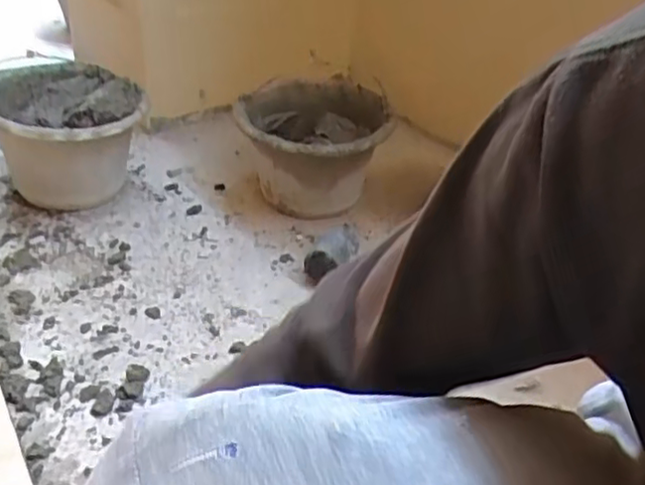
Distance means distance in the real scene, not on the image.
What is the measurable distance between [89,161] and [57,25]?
0.928 meters

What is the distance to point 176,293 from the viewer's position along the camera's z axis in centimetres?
89.7

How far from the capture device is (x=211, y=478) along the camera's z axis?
0.655ft

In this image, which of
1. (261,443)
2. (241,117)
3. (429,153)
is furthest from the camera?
(429,153)

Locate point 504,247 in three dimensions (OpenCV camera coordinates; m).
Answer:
(0.074, 0.002, 0.272)

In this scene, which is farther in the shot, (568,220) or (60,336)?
(60,336)

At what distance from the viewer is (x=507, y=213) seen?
10.38 inches

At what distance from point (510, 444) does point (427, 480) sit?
0.073 meters

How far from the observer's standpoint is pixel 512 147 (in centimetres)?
25.3

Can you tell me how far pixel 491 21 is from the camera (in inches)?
14.16

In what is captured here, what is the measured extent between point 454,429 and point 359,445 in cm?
6.1

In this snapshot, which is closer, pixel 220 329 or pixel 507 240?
pixel 507 240

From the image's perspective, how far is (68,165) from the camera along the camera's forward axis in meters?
0.989

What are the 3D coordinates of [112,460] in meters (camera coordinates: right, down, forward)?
(-0.071, 0.074, 0.226)

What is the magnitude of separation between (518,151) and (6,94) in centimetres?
95.4

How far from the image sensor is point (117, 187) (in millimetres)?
1104

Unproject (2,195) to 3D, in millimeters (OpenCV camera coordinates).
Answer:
(-526, -77, 1096)

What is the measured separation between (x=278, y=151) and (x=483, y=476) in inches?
30.09

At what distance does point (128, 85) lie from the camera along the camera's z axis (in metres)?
1.114

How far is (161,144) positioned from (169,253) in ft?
1.130

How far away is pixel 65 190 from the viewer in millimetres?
1023

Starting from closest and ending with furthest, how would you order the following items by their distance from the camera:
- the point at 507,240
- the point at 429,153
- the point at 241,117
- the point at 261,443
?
the point at 261,443
the point at 507,240
the point at 241,117
the point at 429,153
